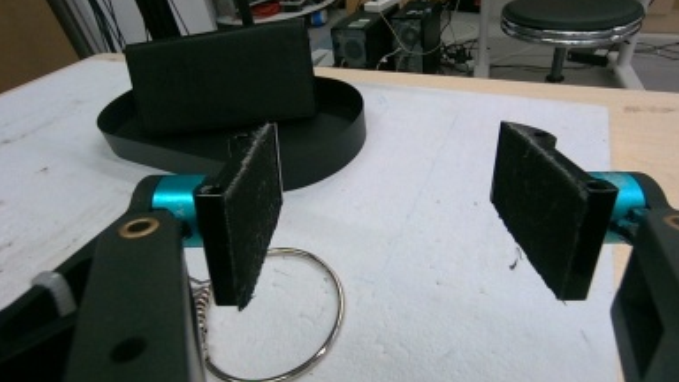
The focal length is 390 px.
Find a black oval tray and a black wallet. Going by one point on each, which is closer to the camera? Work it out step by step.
Black oval tray: pixel (191, 158), depth ≈ 31.6 cm
Black wallet: pixel (223, 78), depth ≈ 38.1 cm
Comparison: 31.6 < 38.1
Answer: black oval tray
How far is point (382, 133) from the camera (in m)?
0.358
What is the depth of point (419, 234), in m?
0.253
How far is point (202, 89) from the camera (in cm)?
38.4
